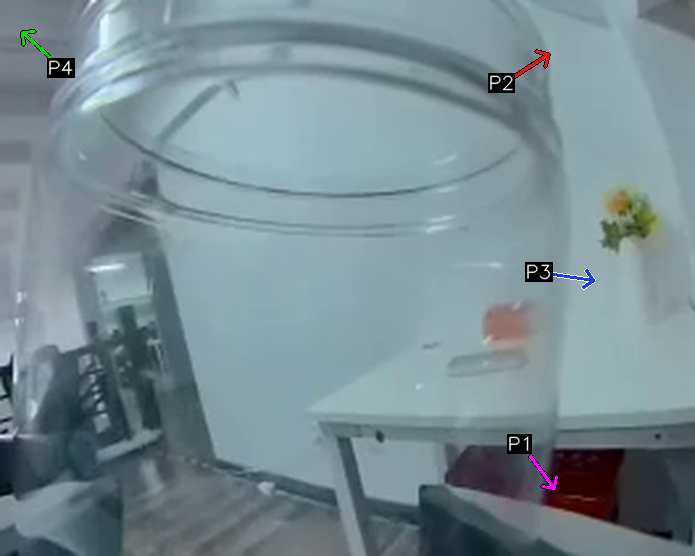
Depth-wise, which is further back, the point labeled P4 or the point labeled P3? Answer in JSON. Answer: {"result": "point labeled P4"}
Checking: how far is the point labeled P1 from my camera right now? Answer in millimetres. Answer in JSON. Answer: {"result_mm": 767}
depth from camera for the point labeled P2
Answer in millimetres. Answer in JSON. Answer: {"result_mm": 982}
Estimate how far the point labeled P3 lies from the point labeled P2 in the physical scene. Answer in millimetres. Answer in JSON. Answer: {"result_mm": 613}
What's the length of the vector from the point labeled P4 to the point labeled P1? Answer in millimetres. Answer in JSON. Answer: {"result_mm": 3826}
